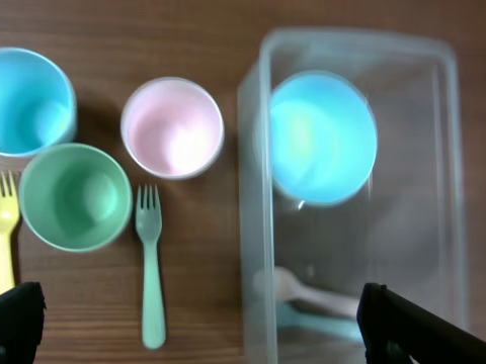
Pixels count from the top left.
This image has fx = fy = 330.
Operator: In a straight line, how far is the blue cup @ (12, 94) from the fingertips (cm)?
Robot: 26.4 centimetres in a straight line.
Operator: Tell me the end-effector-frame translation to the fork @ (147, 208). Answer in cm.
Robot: Go 5.4 centimetres left, 9.3 centimetres down and 20.8 centimetres forward.
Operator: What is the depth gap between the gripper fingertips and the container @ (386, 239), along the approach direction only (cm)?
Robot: It's 24.8 centimetres.
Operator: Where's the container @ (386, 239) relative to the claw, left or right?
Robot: I'd say right.
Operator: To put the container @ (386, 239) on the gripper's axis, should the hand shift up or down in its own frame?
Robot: You'd move down.
